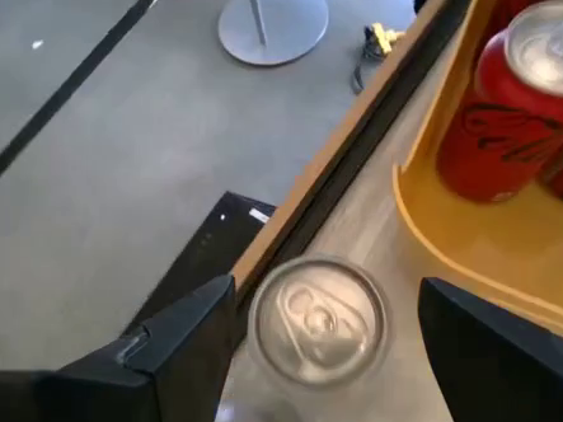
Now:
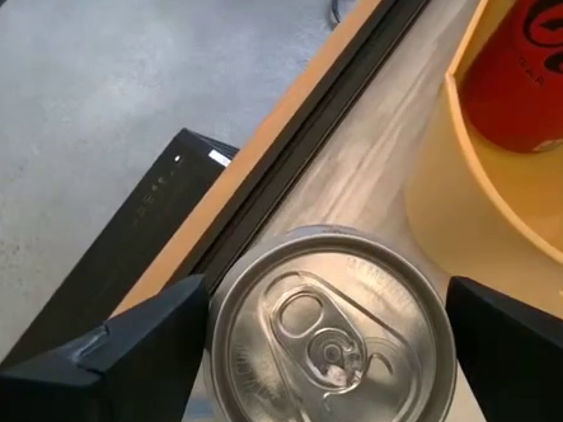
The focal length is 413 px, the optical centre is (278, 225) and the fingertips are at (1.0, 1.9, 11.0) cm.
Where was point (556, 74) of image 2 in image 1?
[484, 149]
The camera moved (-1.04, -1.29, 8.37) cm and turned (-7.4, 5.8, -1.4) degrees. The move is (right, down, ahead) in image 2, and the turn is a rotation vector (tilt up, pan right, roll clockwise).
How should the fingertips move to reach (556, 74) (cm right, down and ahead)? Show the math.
Same point in image 1: (484, 149)
Lens distortion: small
Corrected for the turn = (484, 149) rotated by (7.4, -5.8, 1.4) degrees = (442, 101)
Shift in x = 442 − 556 = -114 px
Pixels from centre = 442 − 278 = 164 px
Depth = (focal length × move right − pixels from centre × move ahead) / shift = (413 × (-1.04) − 164 × 8.37) / (-114) = (-429.52 − 1372.68) / (-114) = -1802.2 / (-114) = 15.8 cm
Right of the camera ≈ 10.8 cm
Down from the camera ≈ -5.9 cm
Offset = (right, down, depth) − fingertips = (10.8, -5.9, 15.8) − (1.0, 1.9, 11.0) = (9.8, -7.8, 4.8) cm
Between the fingers? no
